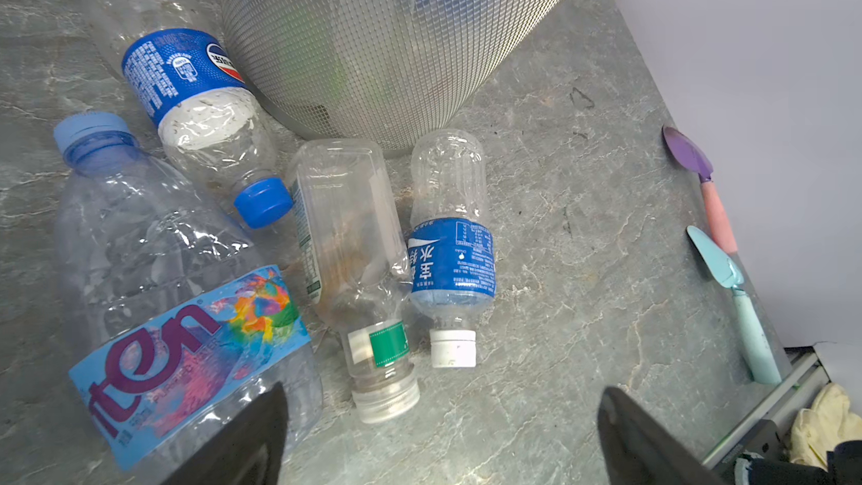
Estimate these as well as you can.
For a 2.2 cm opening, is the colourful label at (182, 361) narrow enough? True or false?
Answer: false
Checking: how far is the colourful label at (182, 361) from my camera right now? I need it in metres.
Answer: 0.161 m
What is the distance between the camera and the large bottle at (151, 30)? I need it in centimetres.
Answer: 20.1 cm
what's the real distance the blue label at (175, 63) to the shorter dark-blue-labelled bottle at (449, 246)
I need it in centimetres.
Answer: 18.9 cm
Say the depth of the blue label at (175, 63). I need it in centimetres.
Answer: 19.5 cm
